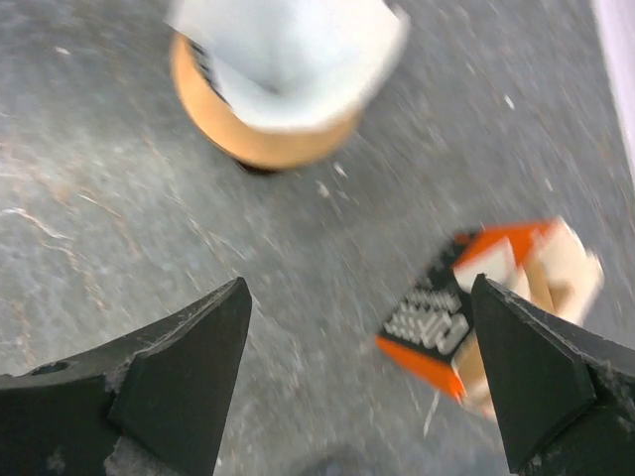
(1) Give me the range from the camera to the round wooden collar @ (x=266, y=151). (Unit: cm)
Solution: 26.8 centimeters.
(2) Give me the range from the camera to the torn orange box @ (x=564, y=288). (Unit: cm)
Solution: 32.7 centimeters.
(3) Give me the range from the camera to the white filter @ (x=304, y=54). (Unit: cm)
Solution: 25.8 centimeters.
(4) how much left or right till im lined up with the white filter @ (x=304, y=54)
(Unit: cm)
Solution: Something like 3.5 centimeters left.
(5) Left or right of the gripper: the round wooden collar @ (x=266, y=151)?
Solution: Left!
(6) State the lateral offset of the torn orange box @ (x=564, y=288) with respect to the gripper tips. (Unit: cm)
Solution: It's 15.4 centimeters right.
